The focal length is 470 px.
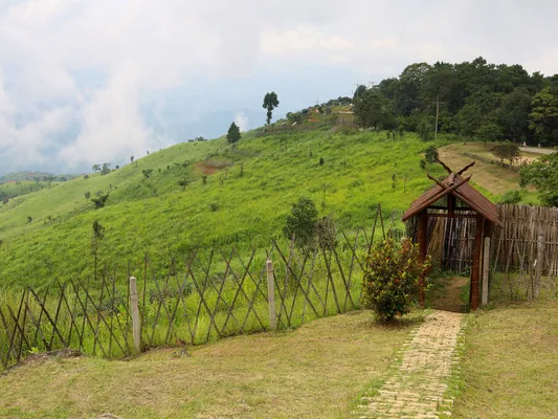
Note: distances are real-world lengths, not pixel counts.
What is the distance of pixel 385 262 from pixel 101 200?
134ft

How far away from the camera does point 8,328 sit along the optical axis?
10.5 m

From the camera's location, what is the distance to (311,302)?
10.7 meters

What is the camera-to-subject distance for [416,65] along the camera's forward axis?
63.7 meters

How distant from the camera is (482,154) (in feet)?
108

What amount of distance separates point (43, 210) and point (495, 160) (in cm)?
5481

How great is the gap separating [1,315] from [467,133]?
122ft

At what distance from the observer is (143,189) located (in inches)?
1866

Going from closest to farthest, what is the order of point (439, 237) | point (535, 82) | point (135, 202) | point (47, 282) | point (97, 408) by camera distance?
1. point (97, 408)
2. point (439, 237)
3. point (47, 282)
4. point (135, 202)
5. point (535, 82)

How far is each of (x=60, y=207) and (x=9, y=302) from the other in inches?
2061

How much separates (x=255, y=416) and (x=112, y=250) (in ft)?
79.6

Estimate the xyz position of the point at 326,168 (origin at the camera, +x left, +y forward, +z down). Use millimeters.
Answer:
(-3592, 35708, -3154)

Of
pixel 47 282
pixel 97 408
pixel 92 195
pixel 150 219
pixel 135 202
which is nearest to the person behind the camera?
pixel 97 408

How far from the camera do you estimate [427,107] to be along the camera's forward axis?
169 feet

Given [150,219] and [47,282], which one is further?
[150,219]

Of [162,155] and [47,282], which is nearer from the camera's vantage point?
[47,282]

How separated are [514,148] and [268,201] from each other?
49.7 ft

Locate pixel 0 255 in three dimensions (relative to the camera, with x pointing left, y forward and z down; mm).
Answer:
(18768, 31843, 3068)

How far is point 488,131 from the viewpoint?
35991 millimetres

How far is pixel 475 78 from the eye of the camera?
51579 millimetres

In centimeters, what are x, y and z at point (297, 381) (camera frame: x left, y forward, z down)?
(-26, 643, 236)

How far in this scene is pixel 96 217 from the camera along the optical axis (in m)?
35.5

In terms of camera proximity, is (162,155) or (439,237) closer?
(439,237)
